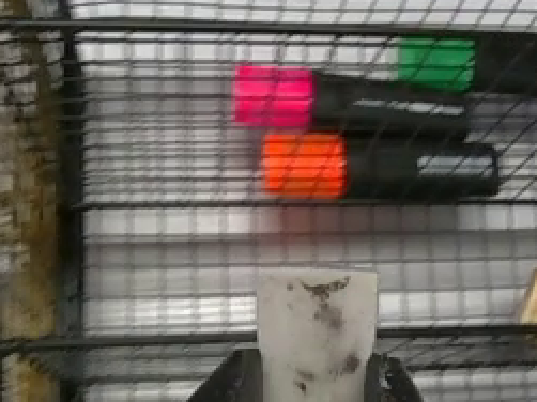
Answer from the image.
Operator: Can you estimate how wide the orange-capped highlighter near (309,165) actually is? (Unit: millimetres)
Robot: 25 millimetres.
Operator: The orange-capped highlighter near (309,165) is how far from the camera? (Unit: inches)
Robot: 13.9 inches.
